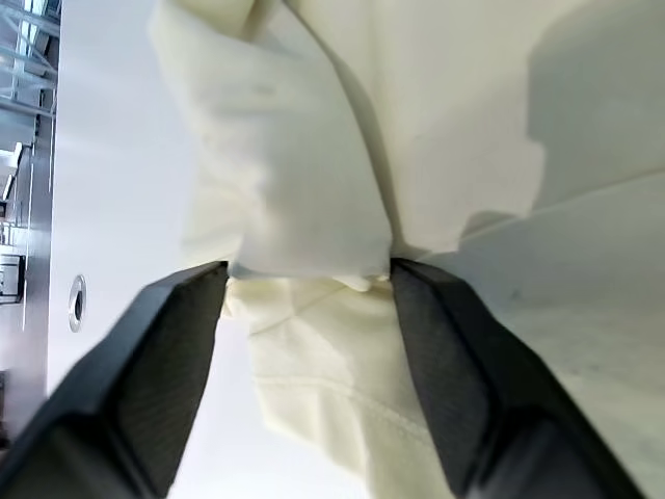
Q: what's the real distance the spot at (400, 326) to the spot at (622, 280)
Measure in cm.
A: 5.3
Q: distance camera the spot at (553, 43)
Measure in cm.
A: 8.0
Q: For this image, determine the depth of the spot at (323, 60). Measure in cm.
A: 10.7
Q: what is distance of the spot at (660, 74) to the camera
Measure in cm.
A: 7.0
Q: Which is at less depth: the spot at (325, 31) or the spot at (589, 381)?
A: spot at (589, 381)
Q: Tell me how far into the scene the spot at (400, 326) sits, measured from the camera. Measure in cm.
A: 9.1
